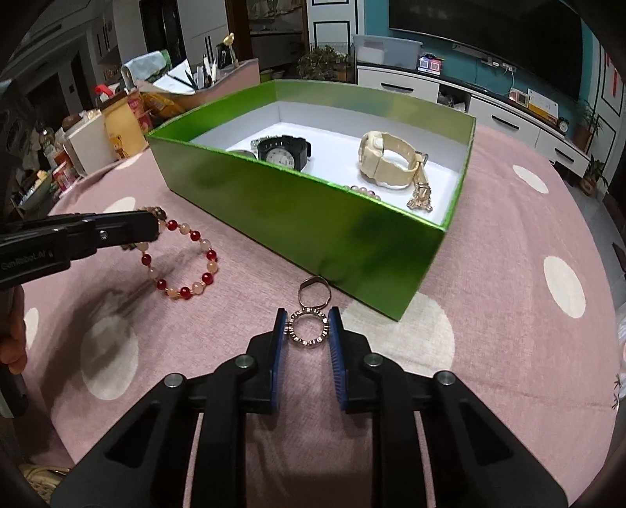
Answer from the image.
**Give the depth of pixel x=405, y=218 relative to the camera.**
About 3.2 inches.

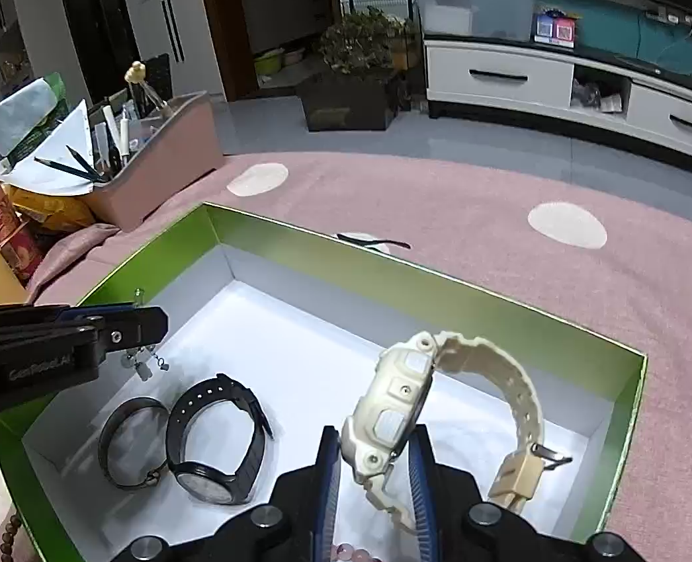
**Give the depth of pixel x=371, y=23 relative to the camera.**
About 61.7 inches.

